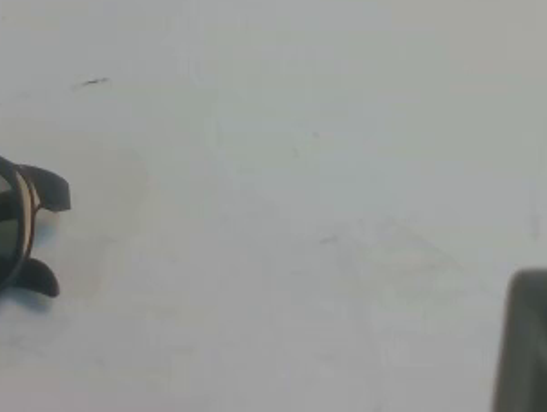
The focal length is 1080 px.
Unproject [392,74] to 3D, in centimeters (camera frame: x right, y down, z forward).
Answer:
(4.0, -4.4, 37.2)

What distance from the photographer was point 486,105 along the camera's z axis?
0.358 m

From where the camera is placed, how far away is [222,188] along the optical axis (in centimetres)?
33.6

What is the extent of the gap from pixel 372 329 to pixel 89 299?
7.9cm

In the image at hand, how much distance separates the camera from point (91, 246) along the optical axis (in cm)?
32.0

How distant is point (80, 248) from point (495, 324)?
0.119 metres

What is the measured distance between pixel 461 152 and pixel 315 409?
10.4 cm

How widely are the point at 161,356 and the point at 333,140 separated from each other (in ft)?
0.322

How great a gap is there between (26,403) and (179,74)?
14.2 centimetres

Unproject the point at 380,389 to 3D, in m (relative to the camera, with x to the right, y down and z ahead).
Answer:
(0.026, 0.046, 0.281)

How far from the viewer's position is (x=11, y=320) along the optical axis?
301 mm

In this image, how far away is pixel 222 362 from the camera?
289mm

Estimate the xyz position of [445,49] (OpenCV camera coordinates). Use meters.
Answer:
(0.059, -0.054, 0.381)

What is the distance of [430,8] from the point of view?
1.309ft

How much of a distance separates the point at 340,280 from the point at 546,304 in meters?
0.198

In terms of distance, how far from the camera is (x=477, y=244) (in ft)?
1.033

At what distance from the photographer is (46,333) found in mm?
297

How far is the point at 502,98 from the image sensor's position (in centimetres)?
35.9
